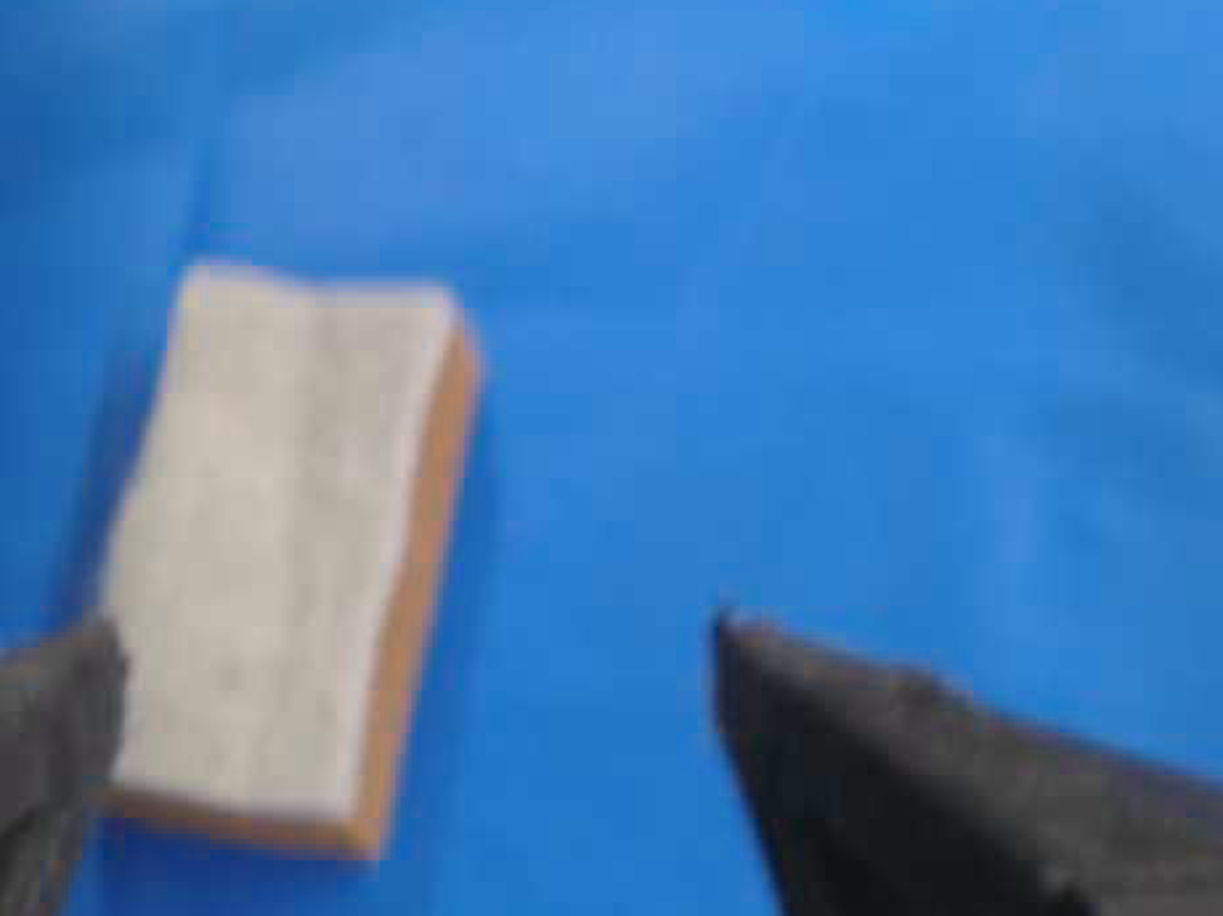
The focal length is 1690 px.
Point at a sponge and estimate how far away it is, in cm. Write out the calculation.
Pixel: (285, 580)
Edge pixels: (218, 838), (331, 284)
Size in the image = sqrt((331 - 218)^2 + (838 - 284)^2) = 565 px
Actual size ≈ 10.3 cm
Distance from the camera = focal length * actual size / size in the image = 1690 * 10.3 / 565 = 30.8 cm
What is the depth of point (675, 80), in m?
0.36
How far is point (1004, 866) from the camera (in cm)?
9.9
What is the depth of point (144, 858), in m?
0.31
